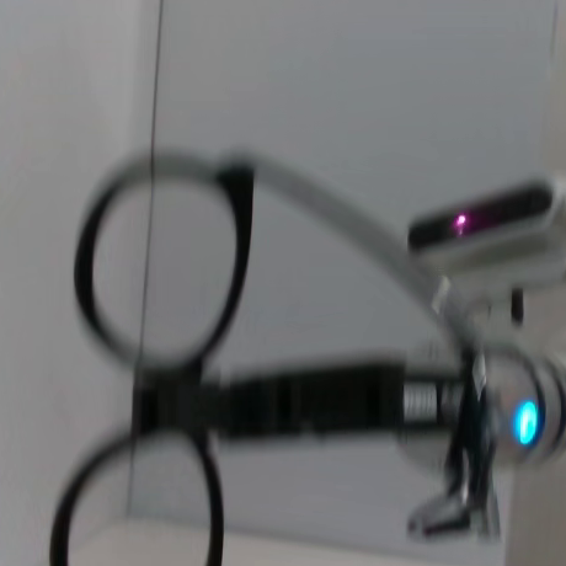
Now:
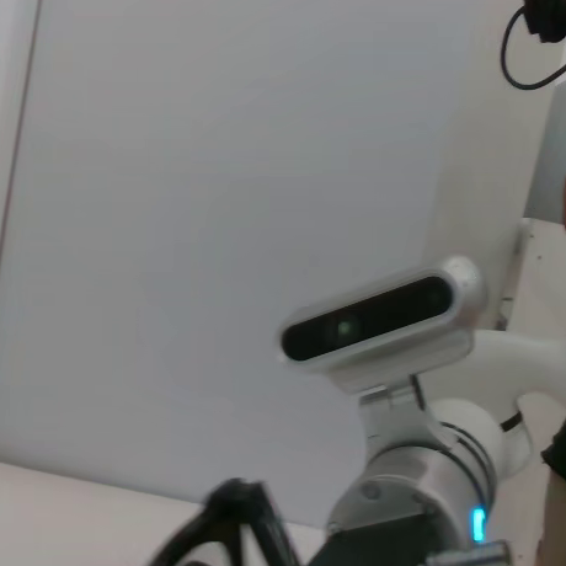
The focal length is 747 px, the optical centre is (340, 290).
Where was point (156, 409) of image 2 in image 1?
[292, 455]
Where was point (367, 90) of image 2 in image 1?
[456, 124]
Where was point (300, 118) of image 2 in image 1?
[396, 161]
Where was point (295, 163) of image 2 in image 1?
[396, 202]
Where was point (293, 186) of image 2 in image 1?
[397, 225]
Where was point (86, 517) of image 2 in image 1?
[236, 562]
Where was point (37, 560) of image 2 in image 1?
out of view
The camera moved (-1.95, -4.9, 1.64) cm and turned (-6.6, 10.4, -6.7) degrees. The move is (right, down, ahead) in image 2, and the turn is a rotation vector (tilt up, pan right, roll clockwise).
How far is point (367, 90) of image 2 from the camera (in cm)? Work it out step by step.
Same point in image 1: (456, 124)
Lens distortion: small
Without the rotation = (456, 124) rotated by (6.6, -10.4, 6.7) degrees = (345, 41)
Parallax in y = 41 - 90 = -49 px
Pixels from centre = 41 - 290 = -249 px
Depth = (focal length * move down - pixels from centre * move ahead) / parallax = (747 * (-4.9) - (-249) * 1.64) / (-49) = (-3660.3 - (-408.36)) / (-49) = -3251.94 / (-49) = 66.4 cm
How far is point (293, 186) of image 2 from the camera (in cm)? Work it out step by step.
Same point in image 1: (397, 225)
Lens distortion: small
Without the rotation = (397, 225) rotated by (6.6, -10.4, 6.7) degrees = (273, 136)
Parallax in y = 136 - 186 = -50 px
Pixels from centre = 136 - 290 = -154 px
Depth = (focal length * move down - pixels from centre * move ahead) / parallax = (747 * (-4.9) - (-154) * 1.64) / (-50) = (-3660.3 - (-252.56)) / (-50) = -3407.74 / (-50) = 68.2 cm
